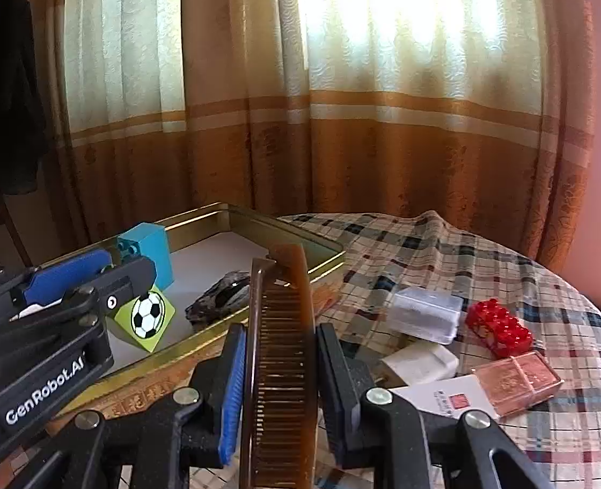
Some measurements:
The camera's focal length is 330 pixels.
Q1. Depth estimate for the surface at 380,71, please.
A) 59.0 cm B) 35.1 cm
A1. A) 59.0 cm

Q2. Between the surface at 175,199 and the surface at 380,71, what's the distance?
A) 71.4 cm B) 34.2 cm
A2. A) 71.4 cm

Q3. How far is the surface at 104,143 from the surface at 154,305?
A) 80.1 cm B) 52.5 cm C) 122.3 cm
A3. C) 122.3 cm

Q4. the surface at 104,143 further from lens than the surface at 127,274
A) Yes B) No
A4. A) Yes

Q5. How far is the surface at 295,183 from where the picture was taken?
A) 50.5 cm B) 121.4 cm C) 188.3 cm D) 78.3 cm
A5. D) 78.3 cm

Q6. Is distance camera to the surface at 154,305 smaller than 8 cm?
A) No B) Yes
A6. A) No

